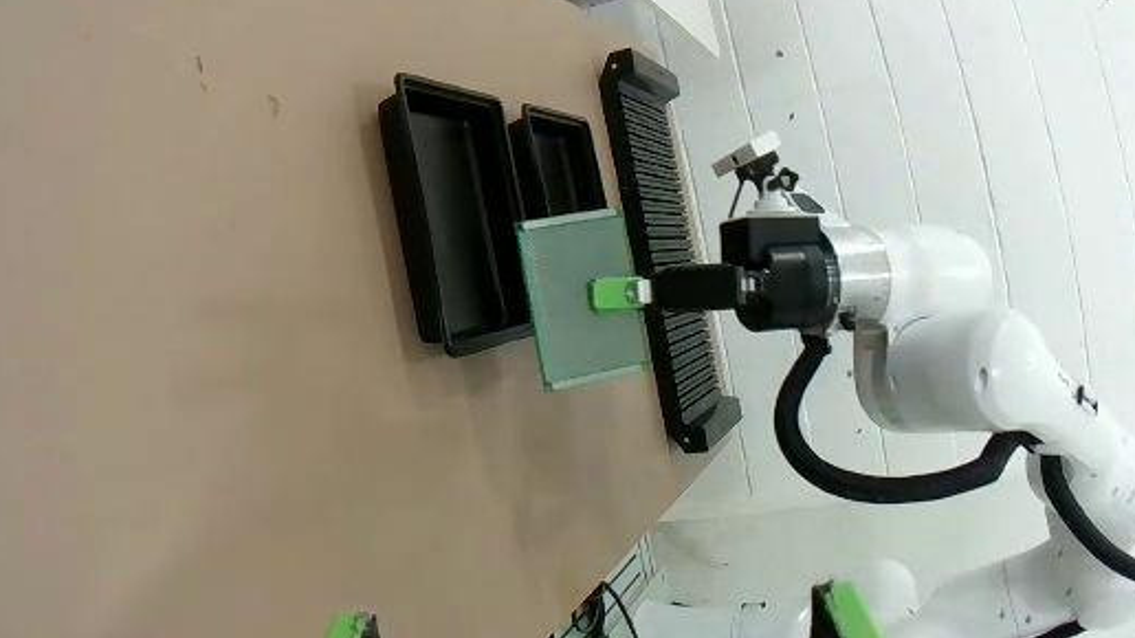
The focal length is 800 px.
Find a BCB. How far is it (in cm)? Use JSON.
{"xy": [575, 302], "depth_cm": 54.5}
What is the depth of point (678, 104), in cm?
205.7
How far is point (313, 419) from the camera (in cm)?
41.3
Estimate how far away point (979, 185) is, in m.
1.804
